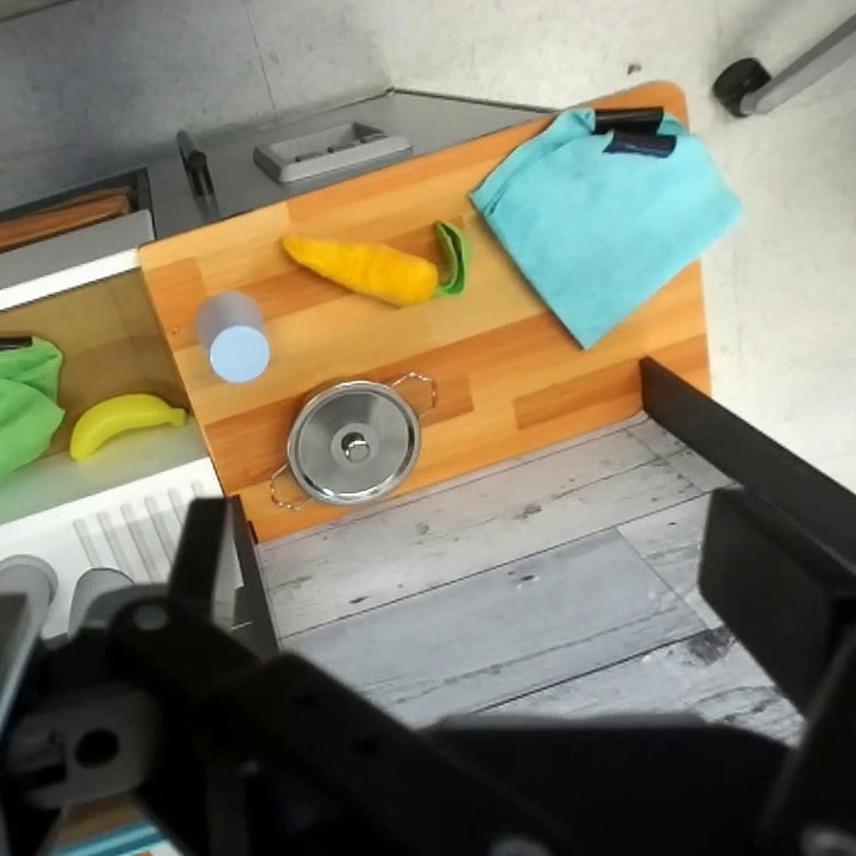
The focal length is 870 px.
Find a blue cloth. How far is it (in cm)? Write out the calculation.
Location: (602, 218)
Endpoints: (523, 273), (691, 135)
Span in pixels = √((691 - 523)² + (273 - 135)²) = 217 px
Real span ≈ 14.6 cm
Distance from the camera = focal length × real span / span in pixels = 870 × 14.6 / 217 = 58.5 cm
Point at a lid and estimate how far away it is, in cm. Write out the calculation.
Location: (353, 441)
Endpoints: (289, 442), (419, 442)
Span in pixels = 419 - 289 = 130 px
Real span ≈ 9.8 cm
Distance from the camera = focal length × real span / span in pixels = 870 × 9.8 / 130 = 65.6 cm
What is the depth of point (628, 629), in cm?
49.4
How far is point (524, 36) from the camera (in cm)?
110.8
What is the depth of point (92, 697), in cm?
10.3
